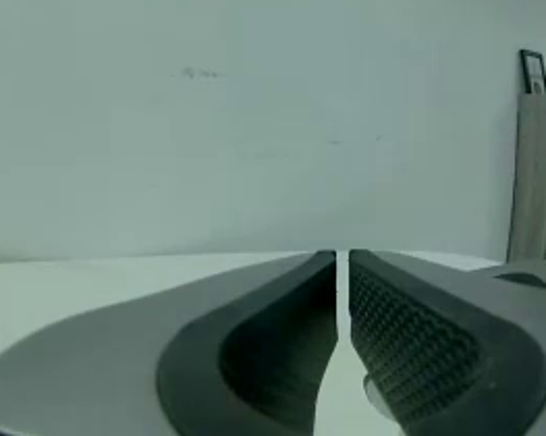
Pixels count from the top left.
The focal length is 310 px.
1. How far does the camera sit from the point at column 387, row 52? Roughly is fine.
Approximately 23 inches.
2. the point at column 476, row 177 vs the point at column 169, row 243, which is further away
I think the point at column 476, row 177.
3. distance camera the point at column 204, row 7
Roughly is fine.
Looks like 18 inches.
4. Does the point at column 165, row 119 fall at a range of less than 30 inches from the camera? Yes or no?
yes
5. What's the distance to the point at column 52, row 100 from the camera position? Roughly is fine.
Depth: 18 inches.
